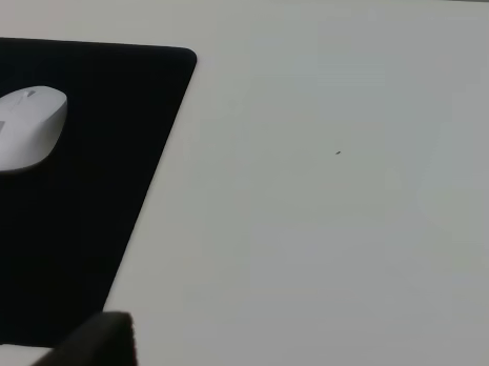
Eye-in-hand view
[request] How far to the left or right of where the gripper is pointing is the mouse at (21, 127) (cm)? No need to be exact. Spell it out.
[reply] twenty-two centimetres to the left
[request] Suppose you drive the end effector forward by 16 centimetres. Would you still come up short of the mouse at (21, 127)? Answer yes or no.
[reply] yes
